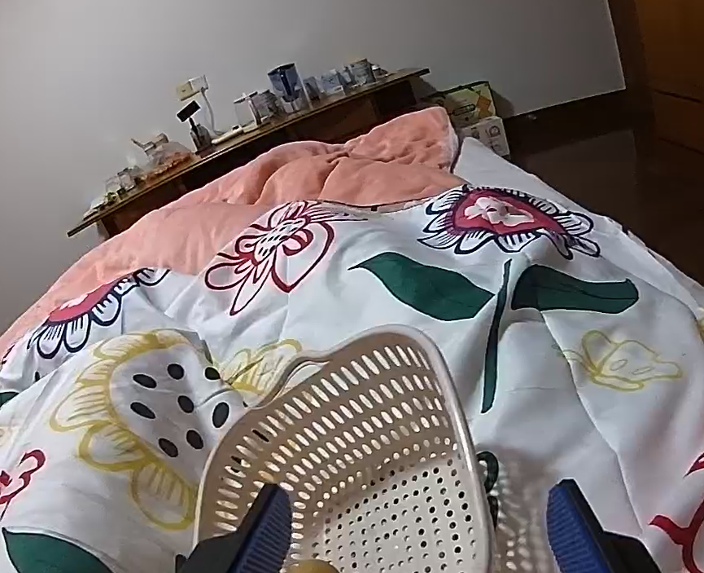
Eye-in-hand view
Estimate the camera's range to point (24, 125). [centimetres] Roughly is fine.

Approximately 252 centimetres

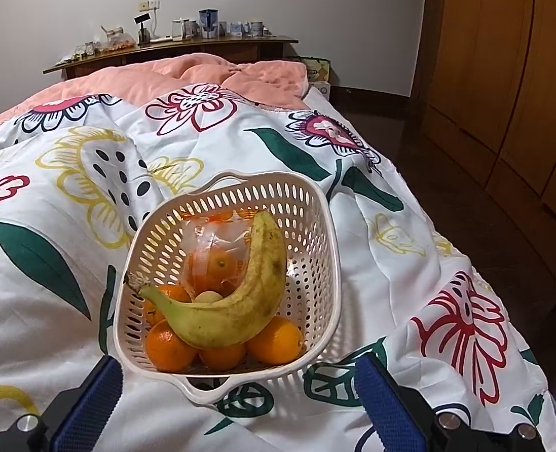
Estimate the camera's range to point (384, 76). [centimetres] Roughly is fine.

Approximately 295 centimetres

